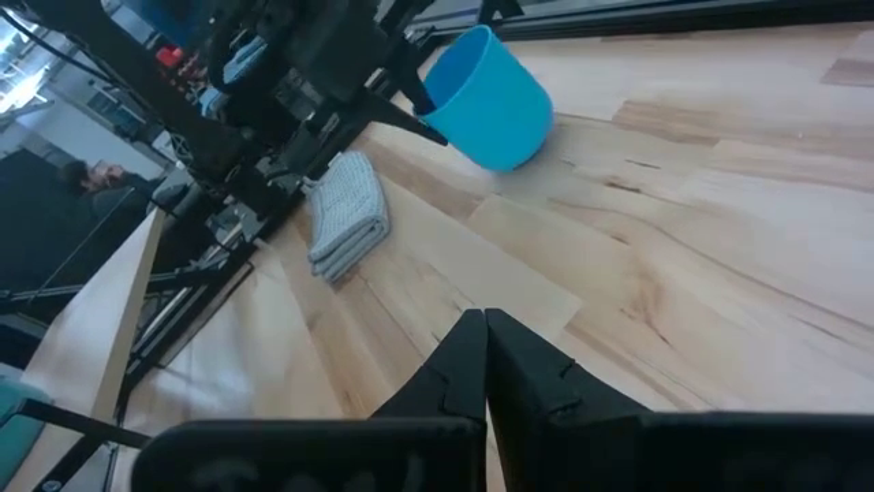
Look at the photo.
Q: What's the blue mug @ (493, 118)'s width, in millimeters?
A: Probably around 77 mm.
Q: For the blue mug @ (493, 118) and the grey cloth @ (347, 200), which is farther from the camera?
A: The grey cloth is the farther one.
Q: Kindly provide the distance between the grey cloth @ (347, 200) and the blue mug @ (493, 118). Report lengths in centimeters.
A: ~25.0 cm
